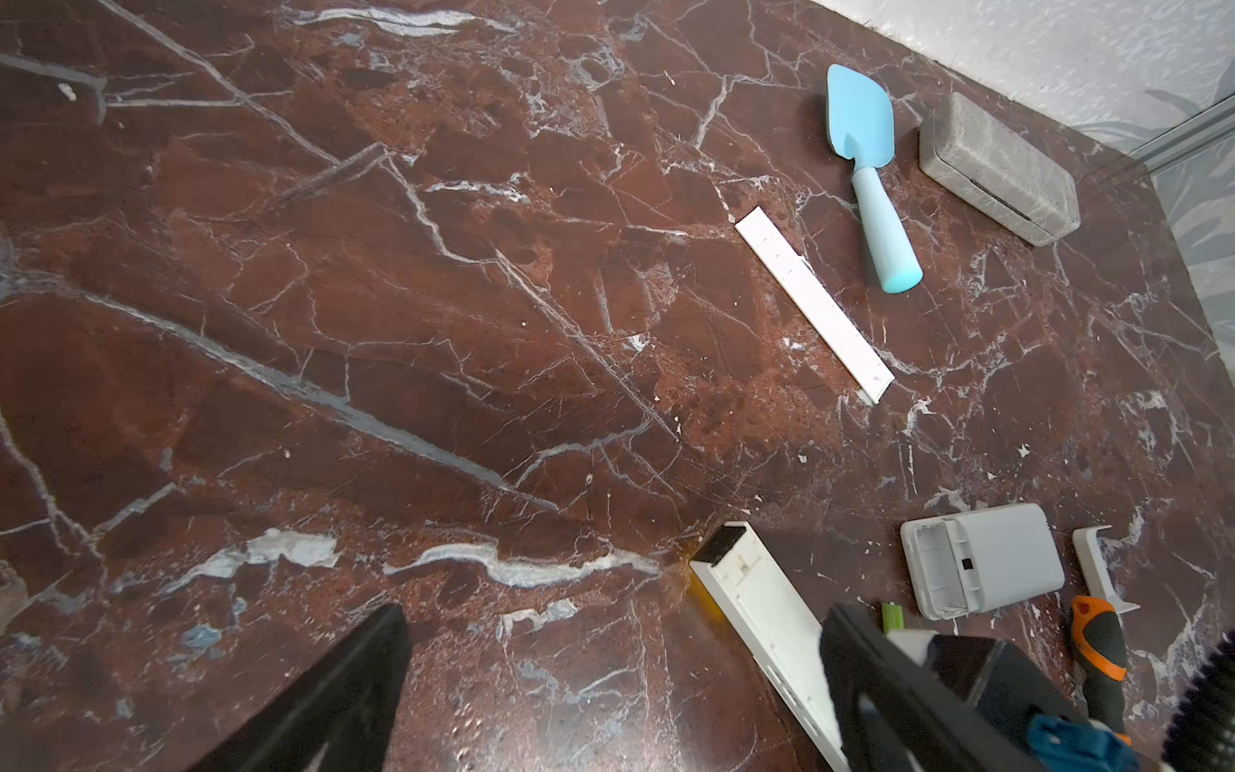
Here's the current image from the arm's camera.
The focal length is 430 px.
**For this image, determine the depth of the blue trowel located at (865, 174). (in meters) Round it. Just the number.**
0.34

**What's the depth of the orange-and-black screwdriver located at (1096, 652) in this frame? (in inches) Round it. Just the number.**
11

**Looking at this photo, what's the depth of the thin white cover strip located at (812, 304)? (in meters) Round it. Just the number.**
0.30

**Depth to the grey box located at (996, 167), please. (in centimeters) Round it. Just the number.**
38

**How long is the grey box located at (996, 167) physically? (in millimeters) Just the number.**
169

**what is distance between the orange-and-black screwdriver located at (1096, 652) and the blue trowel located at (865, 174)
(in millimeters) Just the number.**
345

